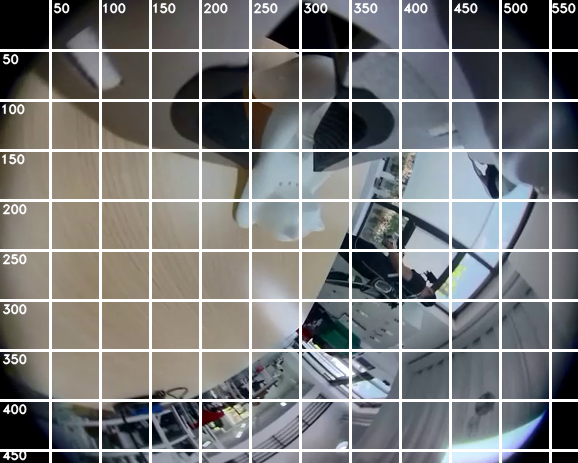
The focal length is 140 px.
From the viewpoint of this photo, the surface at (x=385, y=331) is 1.31m away.
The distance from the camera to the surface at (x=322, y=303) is 2.06m.
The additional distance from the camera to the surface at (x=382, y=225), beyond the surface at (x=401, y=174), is 0.36m.
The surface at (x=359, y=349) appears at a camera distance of 1.91m.
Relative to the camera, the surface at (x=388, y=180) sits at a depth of 1.57m.
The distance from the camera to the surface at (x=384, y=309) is 1.28m.
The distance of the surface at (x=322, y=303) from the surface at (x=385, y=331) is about 1.01m.
